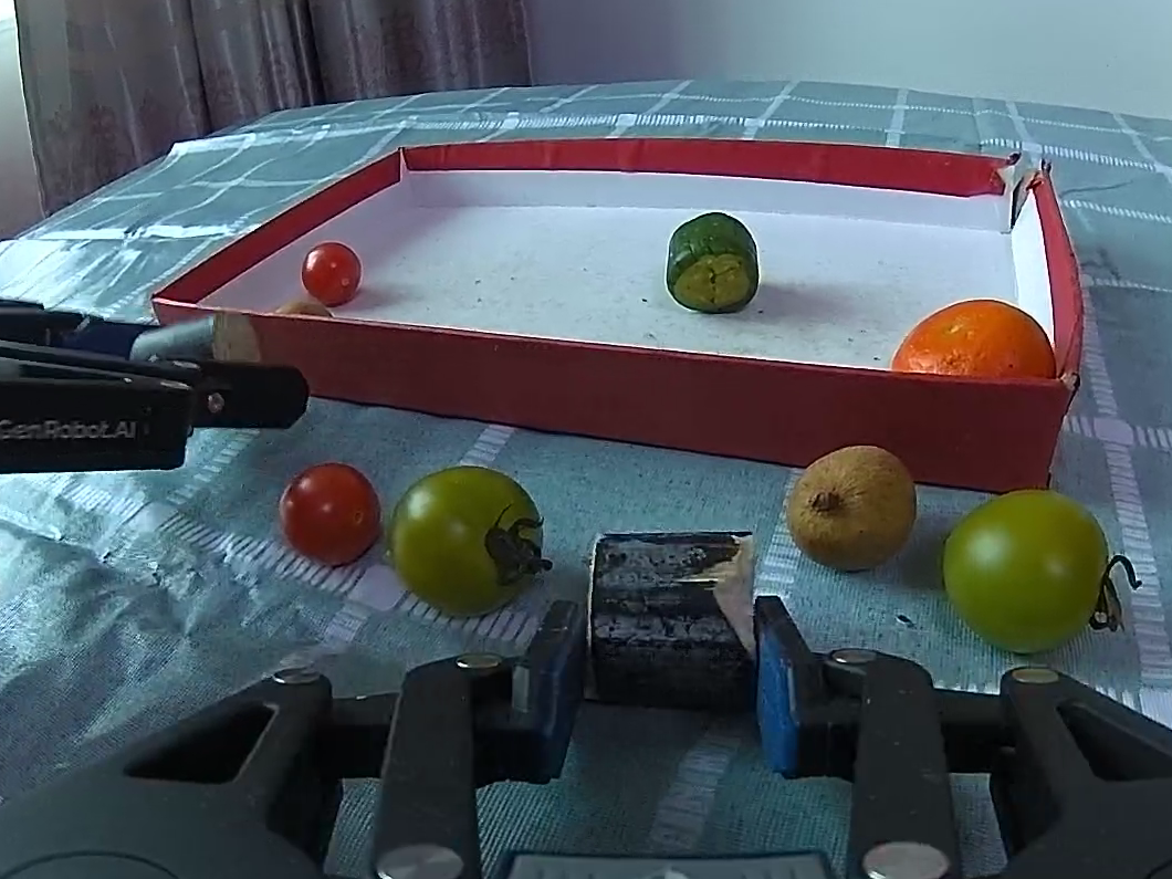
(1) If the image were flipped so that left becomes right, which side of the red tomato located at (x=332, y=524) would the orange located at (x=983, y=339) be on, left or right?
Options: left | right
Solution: left
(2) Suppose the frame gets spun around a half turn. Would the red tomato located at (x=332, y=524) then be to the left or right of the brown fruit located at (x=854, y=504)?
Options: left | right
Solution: right
